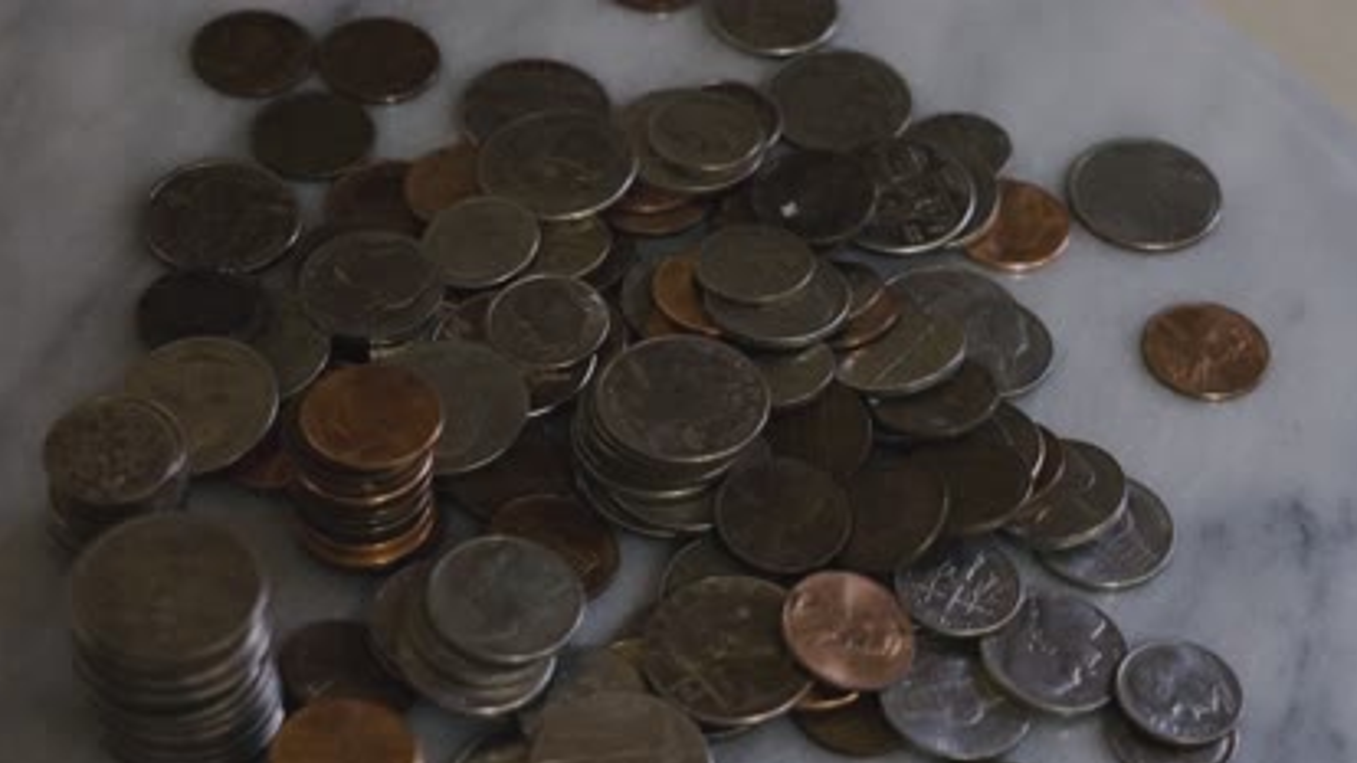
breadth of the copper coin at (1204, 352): 1.9 cm
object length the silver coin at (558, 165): 2.4 cm
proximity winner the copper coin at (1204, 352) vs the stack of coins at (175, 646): the stack of coins
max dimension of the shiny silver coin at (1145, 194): 2.4 cm
